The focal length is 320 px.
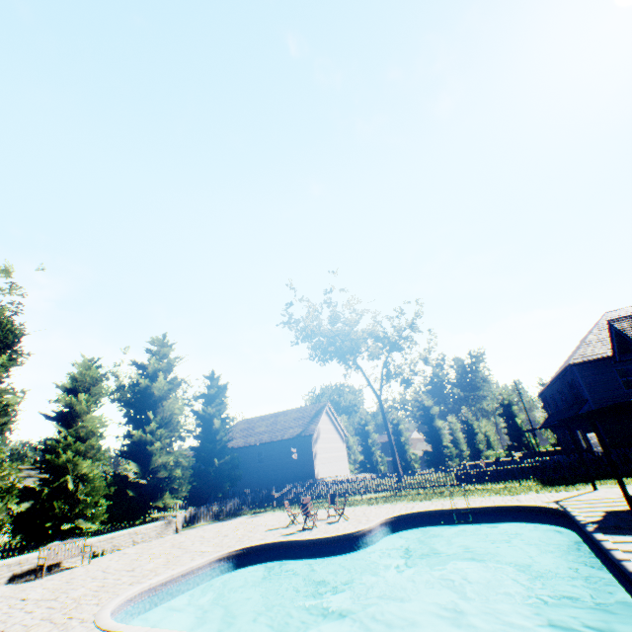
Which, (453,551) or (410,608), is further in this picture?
(453,551)

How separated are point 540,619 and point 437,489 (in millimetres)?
12628

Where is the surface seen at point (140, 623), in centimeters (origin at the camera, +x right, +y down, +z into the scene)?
(-517, 907, 931)

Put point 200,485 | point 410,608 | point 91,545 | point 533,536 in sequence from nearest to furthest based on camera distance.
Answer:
point 410,608, point 533,536, point 91,545, point 200,485

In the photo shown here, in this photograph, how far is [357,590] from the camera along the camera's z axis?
12.2 metres

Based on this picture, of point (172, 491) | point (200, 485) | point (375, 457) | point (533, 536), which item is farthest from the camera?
point (375, 457)

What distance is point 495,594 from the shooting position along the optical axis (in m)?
11.8

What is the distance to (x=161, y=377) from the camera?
912 inches

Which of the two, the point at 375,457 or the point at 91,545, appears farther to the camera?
the point at 375,457

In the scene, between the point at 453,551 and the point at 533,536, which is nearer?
the point at 533,536

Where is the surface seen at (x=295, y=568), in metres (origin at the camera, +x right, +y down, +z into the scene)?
(-0.81, 10.11, 12.66)

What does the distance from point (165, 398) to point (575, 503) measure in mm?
24334

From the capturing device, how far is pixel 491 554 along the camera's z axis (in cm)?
1384

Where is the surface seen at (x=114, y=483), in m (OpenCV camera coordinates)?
(-12.69, 10.52, 19.86)

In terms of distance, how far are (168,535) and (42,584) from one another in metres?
7.49

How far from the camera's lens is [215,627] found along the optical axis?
445 inches

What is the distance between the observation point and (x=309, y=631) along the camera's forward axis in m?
11.0

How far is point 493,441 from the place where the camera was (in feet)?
202

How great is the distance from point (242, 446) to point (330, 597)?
31982 mm

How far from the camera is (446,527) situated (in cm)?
1488

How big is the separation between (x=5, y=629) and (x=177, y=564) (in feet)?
16.1

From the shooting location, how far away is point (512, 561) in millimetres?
13461

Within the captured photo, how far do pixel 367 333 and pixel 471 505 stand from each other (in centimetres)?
2312
